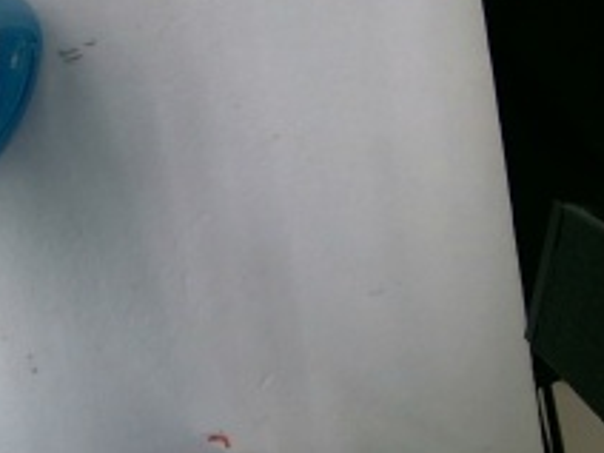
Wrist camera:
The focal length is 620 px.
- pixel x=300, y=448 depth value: 11.7 in
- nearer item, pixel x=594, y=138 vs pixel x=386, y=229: pixel x=386, y=229
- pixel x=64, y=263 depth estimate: 10.2 in
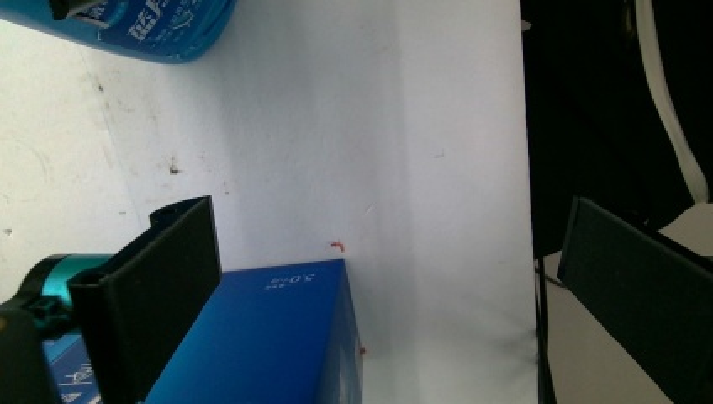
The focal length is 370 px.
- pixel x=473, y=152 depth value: 10.1 in
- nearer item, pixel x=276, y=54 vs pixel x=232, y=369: pixel x=232, y=369
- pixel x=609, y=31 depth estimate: 12.2 in
